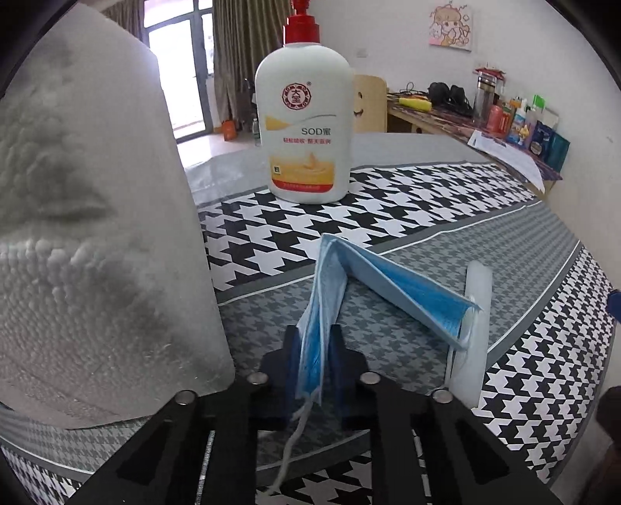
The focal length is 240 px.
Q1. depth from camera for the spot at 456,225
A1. 20.1 centimeters

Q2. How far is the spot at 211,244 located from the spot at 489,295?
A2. 22.1 centimeters

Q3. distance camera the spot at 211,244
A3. 18.7 centimeters

